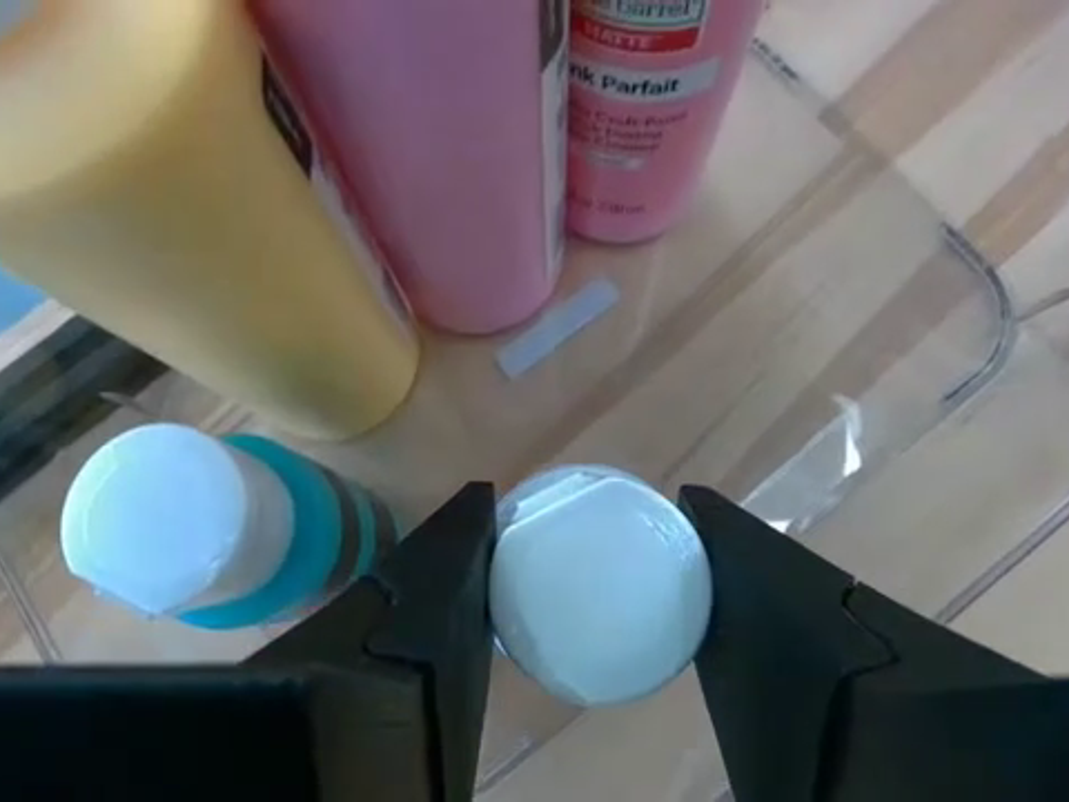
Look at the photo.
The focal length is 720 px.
Which way along the image's horizontal axis does the pink bottle at (660, 47) need to go to meet the yellow bottle at (61, 123)? Reply with left or right.
left
Along the horizontal axis of the image, is the yellow bottle at (61, 123) left or right of the white cap at (600, 571)?
left
Does the width of the white cap at (600, 571) exceed 5 cm? Yes or no?
no
Against the pink bottle at (660, 47), is the yellow bottle at (61, 123) farther from or nearer to the camera? Reply farther or closer.
closer
Would getting the white cap at (600, 571) to the pink bottle at (660, 47) involve moving it closer to the camera or farther from the camera?
farther
